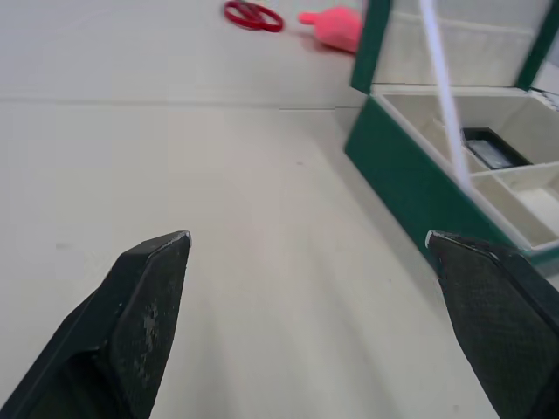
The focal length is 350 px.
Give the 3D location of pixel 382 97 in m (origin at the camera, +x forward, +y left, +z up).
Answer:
(0.278, -0.082, 0.088)

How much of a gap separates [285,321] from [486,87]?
13.34 inches

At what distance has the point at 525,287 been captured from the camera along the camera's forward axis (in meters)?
0.065

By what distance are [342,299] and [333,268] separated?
0.87 inches

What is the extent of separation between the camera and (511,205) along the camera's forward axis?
25.3cm

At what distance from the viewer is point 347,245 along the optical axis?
0.777 feet

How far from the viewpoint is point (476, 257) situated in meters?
0.079

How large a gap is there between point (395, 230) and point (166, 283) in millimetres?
211

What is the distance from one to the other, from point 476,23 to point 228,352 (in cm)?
35.2

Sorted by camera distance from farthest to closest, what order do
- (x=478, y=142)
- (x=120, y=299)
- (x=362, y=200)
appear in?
(x=478, y=142)
(x=362, y=200)
(x=120, y=299)

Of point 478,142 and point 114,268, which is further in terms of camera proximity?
point 478,142

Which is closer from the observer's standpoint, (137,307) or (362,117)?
(137,307)

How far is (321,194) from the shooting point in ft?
0.878

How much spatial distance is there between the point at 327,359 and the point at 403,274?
8.6 centimetres

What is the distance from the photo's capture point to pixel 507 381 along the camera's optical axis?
0.221 ft

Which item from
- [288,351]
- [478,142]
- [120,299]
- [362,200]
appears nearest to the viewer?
[120,299]

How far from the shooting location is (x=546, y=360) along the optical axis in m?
0.059

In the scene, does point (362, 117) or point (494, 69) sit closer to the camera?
point (362, 117)

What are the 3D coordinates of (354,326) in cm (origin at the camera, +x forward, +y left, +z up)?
(19.4, -4.2, -6.8)

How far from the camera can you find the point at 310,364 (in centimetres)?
17.3

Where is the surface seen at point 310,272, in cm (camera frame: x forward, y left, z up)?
(21.3, -1.9, -4.0)

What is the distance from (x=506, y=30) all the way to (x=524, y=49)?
36 mm

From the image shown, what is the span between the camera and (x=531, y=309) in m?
0.062
